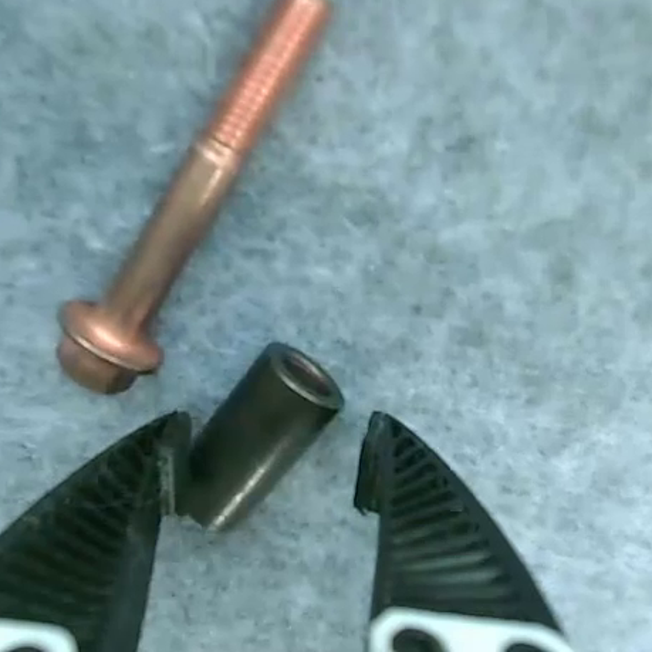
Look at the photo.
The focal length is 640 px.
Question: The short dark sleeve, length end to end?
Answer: 4 centimetres

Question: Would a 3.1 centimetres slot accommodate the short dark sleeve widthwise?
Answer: yes

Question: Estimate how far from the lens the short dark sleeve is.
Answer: 11 centimetres

